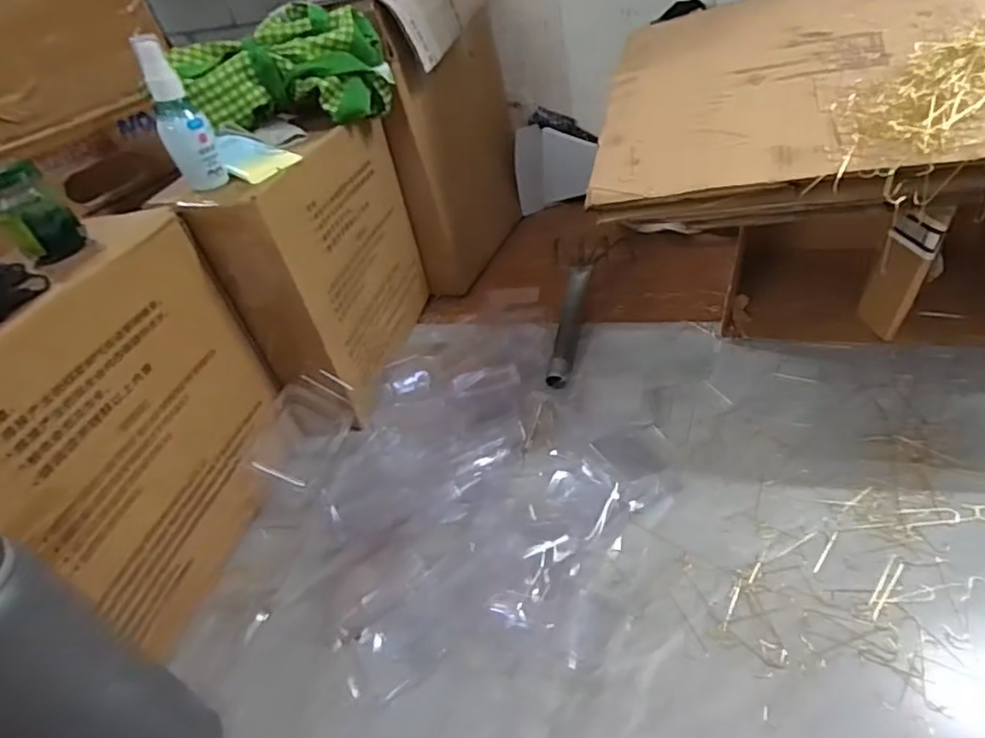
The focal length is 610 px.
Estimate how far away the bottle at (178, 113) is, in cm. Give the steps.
Endpoints: (130, 38), (218, 188)
Physical span ≈ 14.2 cm
Span in the image = √((218 - 130)² + (188 - 38)²) = 174 px
Distance = focal length × physical span / span in the image = 610 × 14.2 / 174 = 49.8 cm
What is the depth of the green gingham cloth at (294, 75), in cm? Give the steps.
Endpoints: (176, 73), (385, 58)
Physical span ≈ 21.6 cm
Span in the image = √((385 - 176)² + (73 - 58)²) = 210 px
Distance = focal length × physical span / span in the image = 610 × 21.6 / 210 = 62.7 cm
